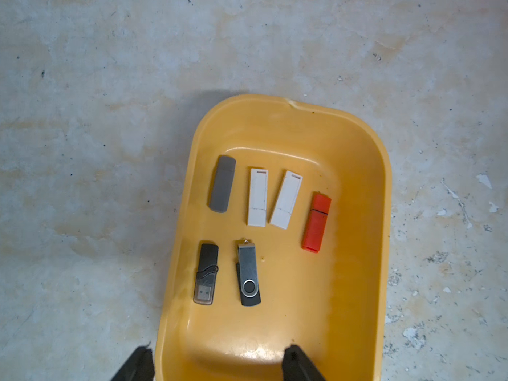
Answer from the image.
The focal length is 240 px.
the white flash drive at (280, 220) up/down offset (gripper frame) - 2.5 cm down.
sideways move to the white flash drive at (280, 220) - 5.8 cm right.
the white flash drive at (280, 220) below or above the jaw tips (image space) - Above.
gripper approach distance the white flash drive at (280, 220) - 15.9 cm.
